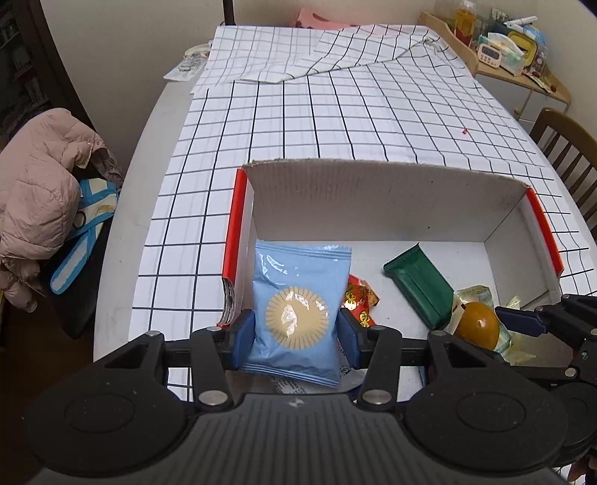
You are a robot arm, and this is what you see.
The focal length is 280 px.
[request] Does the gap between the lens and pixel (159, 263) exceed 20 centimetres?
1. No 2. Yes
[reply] 2
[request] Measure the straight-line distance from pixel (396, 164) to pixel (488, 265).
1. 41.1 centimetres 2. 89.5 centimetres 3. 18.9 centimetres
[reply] 3
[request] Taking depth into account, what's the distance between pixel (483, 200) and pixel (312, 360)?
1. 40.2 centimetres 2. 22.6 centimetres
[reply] 2
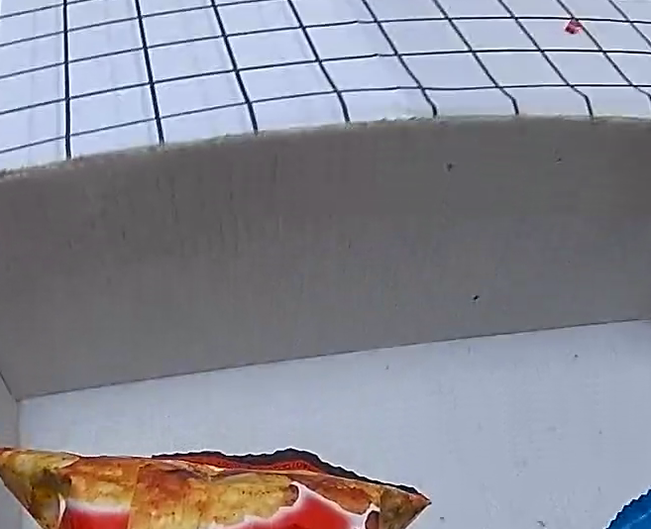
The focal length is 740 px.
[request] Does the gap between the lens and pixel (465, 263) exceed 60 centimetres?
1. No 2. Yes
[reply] 1
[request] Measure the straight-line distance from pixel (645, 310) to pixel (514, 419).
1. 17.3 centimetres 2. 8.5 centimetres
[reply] 2
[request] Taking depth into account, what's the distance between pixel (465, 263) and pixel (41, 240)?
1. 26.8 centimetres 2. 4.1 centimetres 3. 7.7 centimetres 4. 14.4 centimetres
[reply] 4
